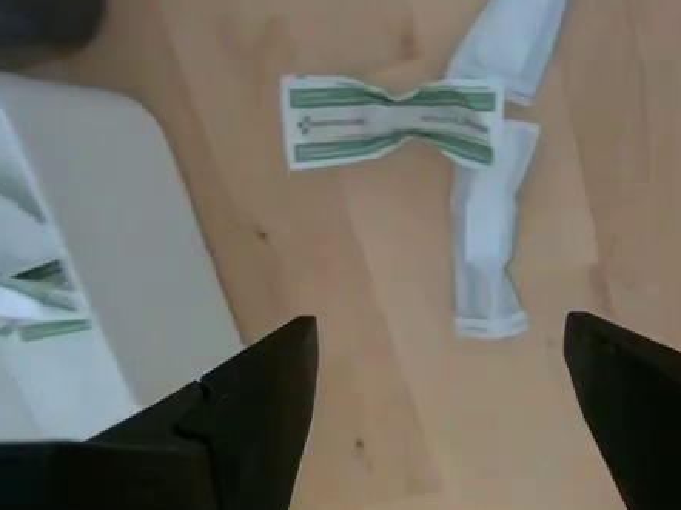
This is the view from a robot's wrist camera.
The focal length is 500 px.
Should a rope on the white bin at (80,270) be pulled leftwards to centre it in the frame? no
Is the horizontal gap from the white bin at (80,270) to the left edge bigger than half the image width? no
